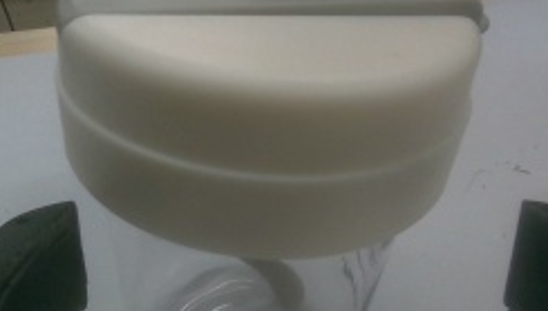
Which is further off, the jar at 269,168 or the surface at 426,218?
the surface at 426,218
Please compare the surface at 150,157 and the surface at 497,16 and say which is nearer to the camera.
the surface at 150,157
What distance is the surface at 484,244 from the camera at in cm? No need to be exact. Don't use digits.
twenty-two centimetres
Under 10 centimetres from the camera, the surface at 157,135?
yes
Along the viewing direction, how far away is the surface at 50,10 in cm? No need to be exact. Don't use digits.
one hundred thirty-three centimetres
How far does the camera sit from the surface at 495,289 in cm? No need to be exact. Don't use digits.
twenty centimetres
